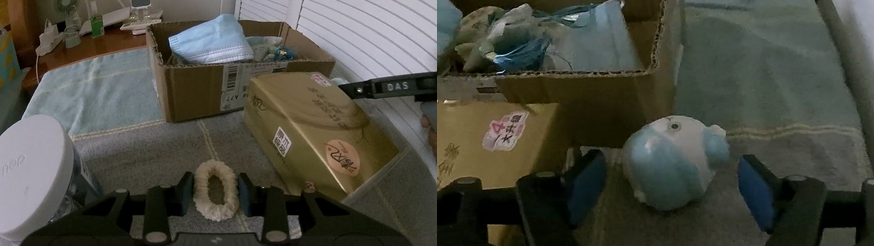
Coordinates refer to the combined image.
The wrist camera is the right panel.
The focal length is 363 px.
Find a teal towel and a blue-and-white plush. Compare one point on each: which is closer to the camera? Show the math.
Teal towel: pixel (758, 58), depth ≈ 25.9 cm
Blue-and-white plush: pixel (670, 163), depth ≈ 16.0 cm
Compare the depths: 16.0 < 25.9
Closer to the camera: blue-and-white plush
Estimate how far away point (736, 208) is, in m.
0.174
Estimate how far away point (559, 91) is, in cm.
17.9
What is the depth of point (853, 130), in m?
0.205
